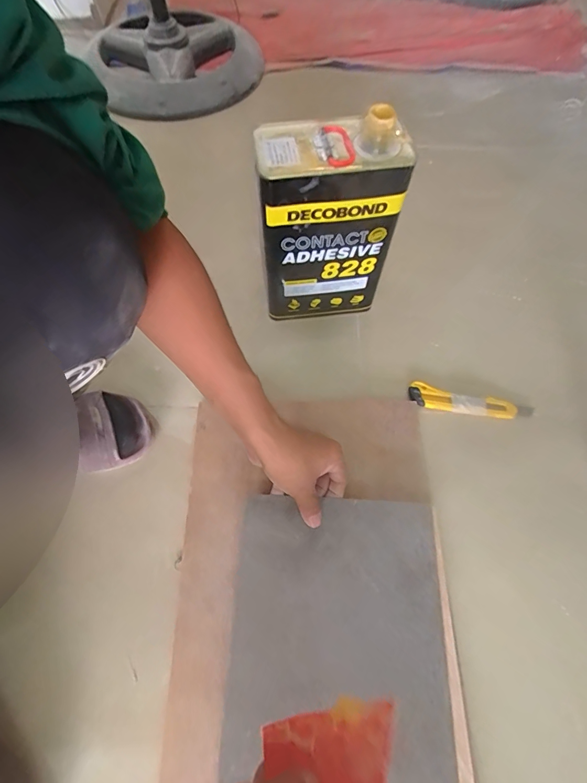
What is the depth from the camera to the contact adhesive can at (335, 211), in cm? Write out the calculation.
Opposite edges: (335, 119), (335, 314)
Physical size parallel to the image plane ~ 25.5 cm
Size in pixels = 314 - 119 = 195 px
Focal length ~ 380 px
Depth = focal length * physical size / size in pixels = 380 * 25.5 / 195 = 49.7 cm
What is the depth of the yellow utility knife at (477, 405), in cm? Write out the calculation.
Opposite edges: (407, 389), (531, 416)
Physical size parallel to the image plane ~ 17.7 cm
Size in pixels = sqrt((531 - 407)**2 + (416 - 389)**2) = 127 px
Depth = focal length * physical size / size in pixels = 380 * 17.7 / 127 = 53.0 cm
